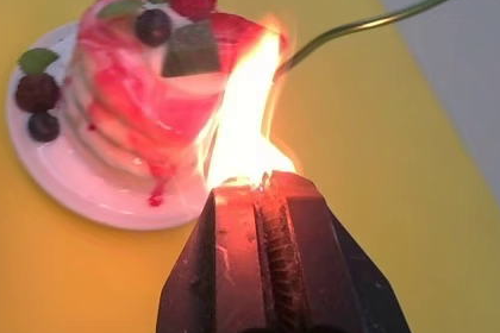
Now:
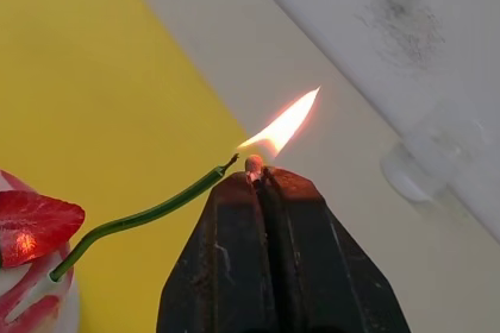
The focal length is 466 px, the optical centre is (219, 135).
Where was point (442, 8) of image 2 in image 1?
out of view
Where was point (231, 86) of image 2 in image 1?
out of view
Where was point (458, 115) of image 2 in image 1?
out of view
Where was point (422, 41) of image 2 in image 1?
out of view
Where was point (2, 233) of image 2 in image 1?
[220, 44]
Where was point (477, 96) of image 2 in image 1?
out of view
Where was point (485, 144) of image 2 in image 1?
out of view
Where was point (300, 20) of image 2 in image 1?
out of view
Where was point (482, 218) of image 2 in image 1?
out of view
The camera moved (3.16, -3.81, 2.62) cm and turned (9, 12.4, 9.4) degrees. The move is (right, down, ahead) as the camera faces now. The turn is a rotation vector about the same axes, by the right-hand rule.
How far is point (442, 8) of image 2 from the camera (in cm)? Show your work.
Same point in image 1: out of view, so can't triangulate
Estimated depth: about 54.8 cm
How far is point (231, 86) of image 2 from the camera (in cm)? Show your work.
Same point in image 1: out of view, so can't triangulate
Estimated depth: about 47.4 cm
